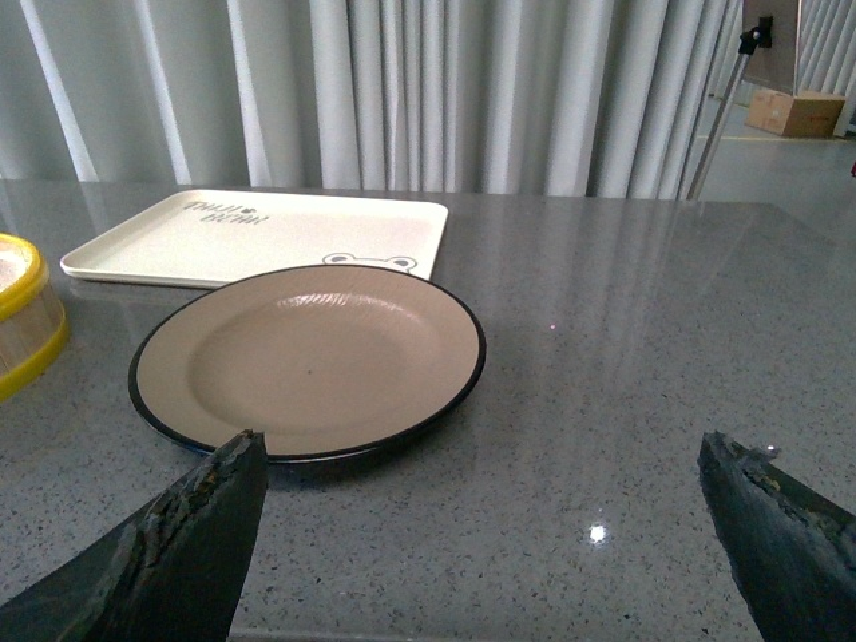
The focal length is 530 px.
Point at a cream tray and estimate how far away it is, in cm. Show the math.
Pixel: (253, 234)
Edge pixels: (94, 239), (440, 239)
Size in pixels = 440 − 94 = 346 px
True size ≈ 38.7 cm
Depth = focal length × true size ÷ size in pixels = 530 × 38.7 ÷ 346 = 59.3 cm
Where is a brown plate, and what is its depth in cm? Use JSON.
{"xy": [306, 356], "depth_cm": 38.7}
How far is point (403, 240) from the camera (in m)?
0.627
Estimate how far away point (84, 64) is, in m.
0.739
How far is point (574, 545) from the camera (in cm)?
27.4
